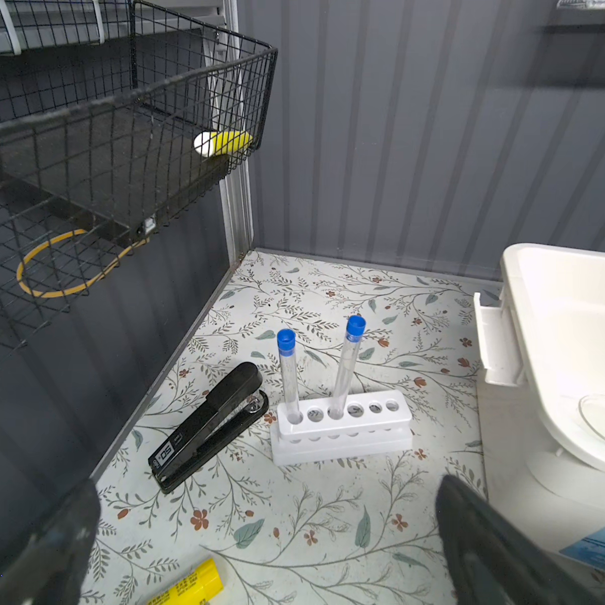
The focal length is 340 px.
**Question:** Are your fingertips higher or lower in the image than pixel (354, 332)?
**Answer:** lower

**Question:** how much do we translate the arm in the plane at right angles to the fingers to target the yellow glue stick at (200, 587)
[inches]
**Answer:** left 2.1, down 9.2

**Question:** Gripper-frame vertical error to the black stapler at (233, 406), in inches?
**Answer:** down 7.1

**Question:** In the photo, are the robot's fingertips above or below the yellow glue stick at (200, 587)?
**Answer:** above

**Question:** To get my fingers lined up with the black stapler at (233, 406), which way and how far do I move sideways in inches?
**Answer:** left 1.3

